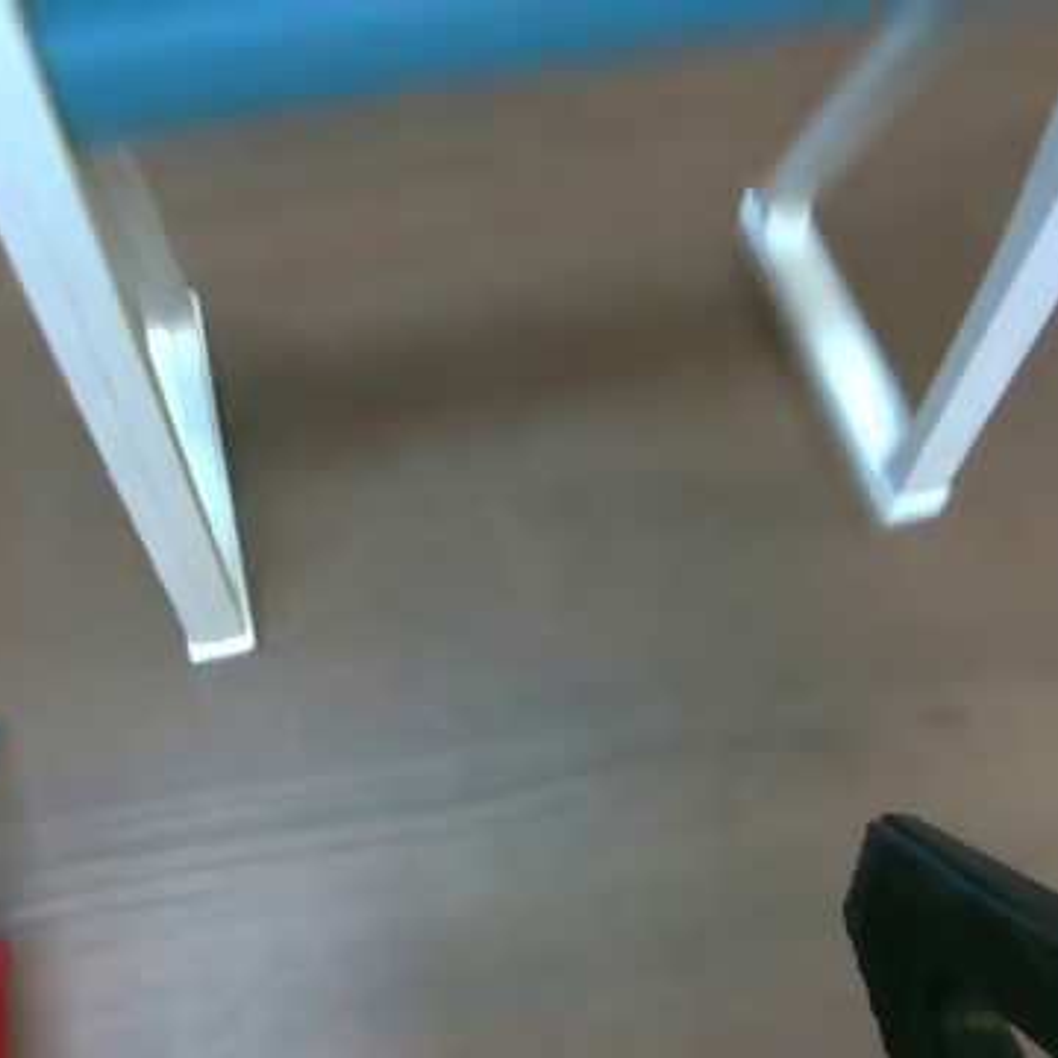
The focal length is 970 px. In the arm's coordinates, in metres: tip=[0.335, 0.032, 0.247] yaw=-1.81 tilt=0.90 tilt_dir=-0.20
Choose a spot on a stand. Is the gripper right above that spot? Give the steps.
Stand: at (174, 442)
Going straight down, the gripper lands at: (423, 917)
Gap right in the picture: about -0.075 m
Gap up in the picture: about 0.125 m
Picture right, in the arm's axes = (cos(yaw), sin(yaw)) = (cos(-1.81), sin(-1.81)) = (-0.237, -0.972)
Picture up, in the arm's axes = (-sin(yaw), cos(yaw)) = (0.972, -0.237)
Move = gap right * picture right + gap up * picture up = -0.075 * (-0.237, -0.972) + 0.125 * (0.972, -0.237) = (0.139, 0.043) m
Target = tip + move = (0.335, 0.032) + (0.139, 0.043) = (0.474, 0.075) m
Distance to move = sqrt(0.139^2 + 0.043^2) = 0.145 m
Lined up (within 0.02 m)? 0.145 >= 0.02, so no
